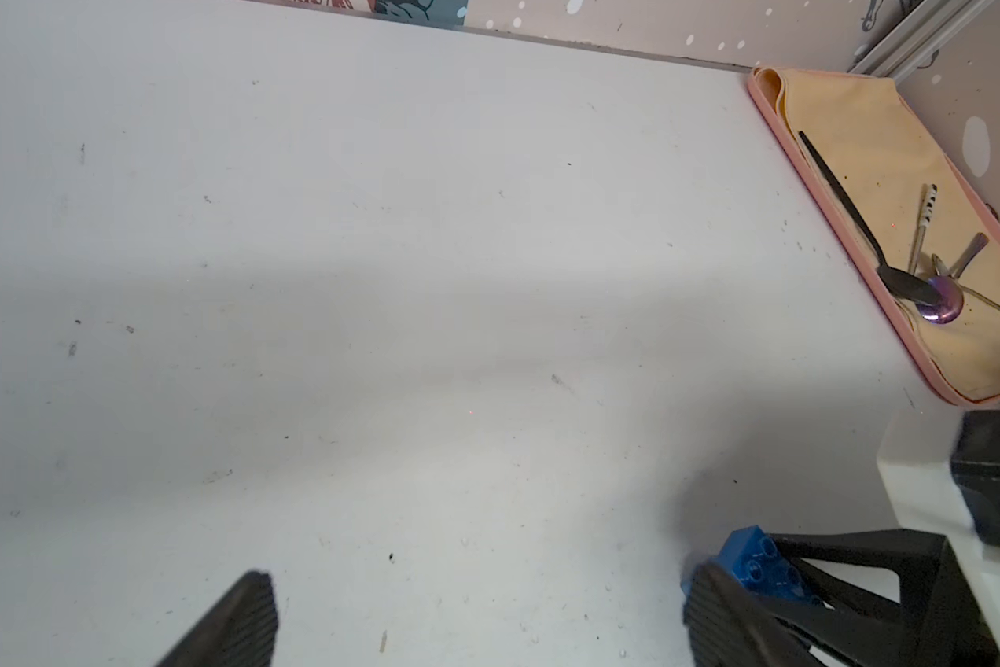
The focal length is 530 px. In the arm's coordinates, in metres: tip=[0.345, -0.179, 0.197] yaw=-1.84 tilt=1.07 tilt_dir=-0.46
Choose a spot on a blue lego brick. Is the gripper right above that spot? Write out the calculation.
Blue lego brick: pixel (749, 556)
Spot straight below the gripper: (346, 625)
Offset right in the image ~ 0.181 m
Offset up in the image ~ 0.025 m
Image right, in the arm's axes = (cos(yaw), sin(yaw)) = (cos(-1.84), sin(-1.84)) = (-0.266, -0.964)
Image up, in the arm's axes = (-sin(yaw), cos(yaw)) = (0.964, -0.266)
Move = offset right * image right + offset up * image up = 0.181 * (-0.266, -0.964) + 0.025 * (0.964, -0.266) = (-0.024, -0.181) m
Target = tip + move = (0.345, -0.179) + (-0.024, -0.181) = (0.321, -0.360) m
Length of the move = sqrt((-0.024)**2 + (-0.181)**2) = 0.183 m
Lined up (within 0.02 m)? 0.183 >= 0.02, so no
